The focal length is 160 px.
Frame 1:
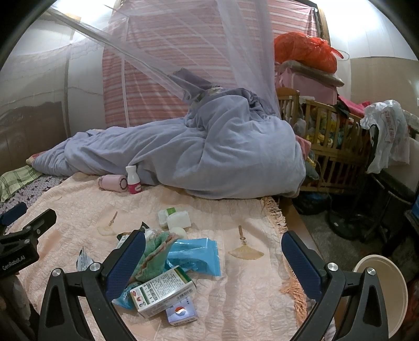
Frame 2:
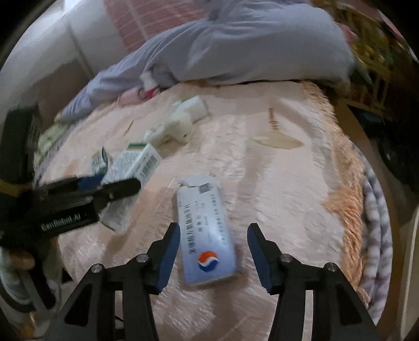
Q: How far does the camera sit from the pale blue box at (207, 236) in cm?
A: 13.8 centimeters.
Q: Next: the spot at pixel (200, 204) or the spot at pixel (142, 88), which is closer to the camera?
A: The spot at pixel (200, 204).
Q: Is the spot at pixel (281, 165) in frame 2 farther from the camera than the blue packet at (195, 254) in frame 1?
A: No.
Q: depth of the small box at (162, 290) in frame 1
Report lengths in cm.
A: 20.7 centimeters.
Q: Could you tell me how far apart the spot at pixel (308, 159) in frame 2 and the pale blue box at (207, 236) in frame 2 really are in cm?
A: 15.6 centimeters.
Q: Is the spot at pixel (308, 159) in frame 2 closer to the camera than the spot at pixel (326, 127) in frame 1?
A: Yes.
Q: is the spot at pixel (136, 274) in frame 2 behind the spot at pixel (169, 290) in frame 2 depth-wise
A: No.
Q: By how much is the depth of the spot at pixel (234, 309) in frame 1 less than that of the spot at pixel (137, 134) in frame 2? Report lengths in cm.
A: 16.5 centimeters.
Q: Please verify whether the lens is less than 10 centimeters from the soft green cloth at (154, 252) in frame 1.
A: No.
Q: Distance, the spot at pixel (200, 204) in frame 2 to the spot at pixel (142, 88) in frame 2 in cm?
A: 53.0 centimeters.
